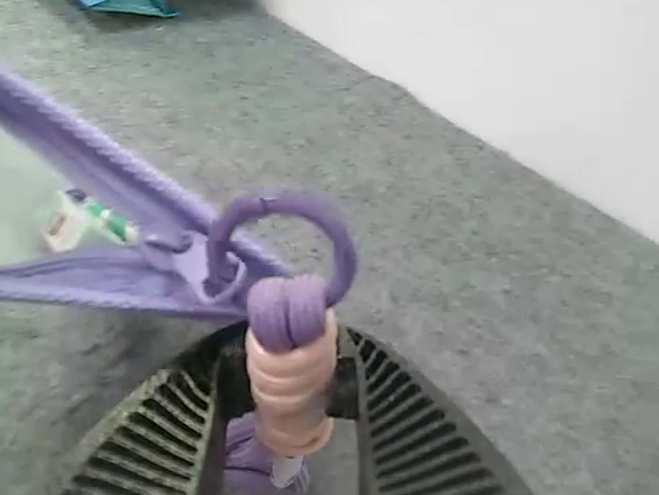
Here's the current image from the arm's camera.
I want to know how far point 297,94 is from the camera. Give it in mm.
479

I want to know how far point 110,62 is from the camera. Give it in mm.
457

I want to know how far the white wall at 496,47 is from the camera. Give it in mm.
453

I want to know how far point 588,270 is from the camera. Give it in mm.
396

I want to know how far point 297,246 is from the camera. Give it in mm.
356

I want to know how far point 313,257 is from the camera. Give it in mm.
352

